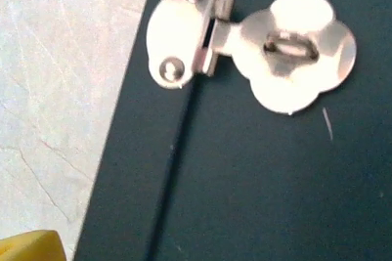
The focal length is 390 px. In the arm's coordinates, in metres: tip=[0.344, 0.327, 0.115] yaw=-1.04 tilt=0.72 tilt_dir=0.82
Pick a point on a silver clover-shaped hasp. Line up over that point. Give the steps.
Silver clover-shaped hasp: pixel (264, 51)
Going straight down, the gripper lands at: (255, 248)
Offset right in the picture ≈ 0.010 m
Offset up in the picture ≈ 0.038 m
Picture right, in the arm's axes = (cos(yaw), sin(yaw)) = (cos(-1.04), sin(-1.04)) = (0.506, -0.862)
Picture up, in the arm's axes = (-sin(yaw), cos(yaw)) = (0.862, 0.506)
Move = offset right × picture right + offset up × picture up = 0.010 × (0.506, -0.862) + 0.038 × (0.862, 0.506) = (0.038, 0.011) m
Goal = tip + move = (0.344, 0.327) + (0.038, 0.011) = (0.382, 0.338) m
Distance to move = √(0.038² + 0.011²) = 0.040 m
Lined up before moving (within 0.02 m)? 0.040 ≥ 0.02, so no
